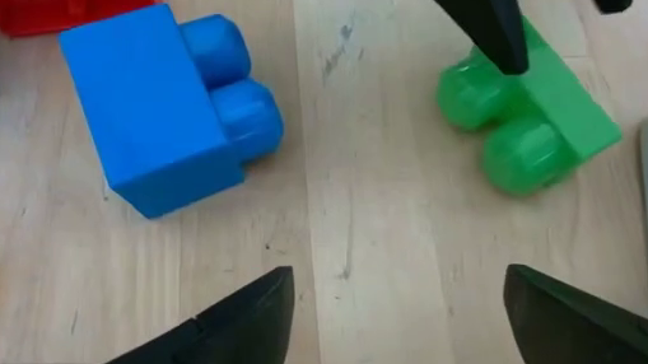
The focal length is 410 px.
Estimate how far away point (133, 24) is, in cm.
14.4
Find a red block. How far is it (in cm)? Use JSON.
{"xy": [35, 7], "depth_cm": 16.4}
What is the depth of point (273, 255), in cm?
15.4
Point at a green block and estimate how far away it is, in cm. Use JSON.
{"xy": [548, 119], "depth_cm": 14.8}
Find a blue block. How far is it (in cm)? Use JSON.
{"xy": [180, 134], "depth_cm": 13.2}
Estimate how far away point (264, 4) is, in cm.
19.1
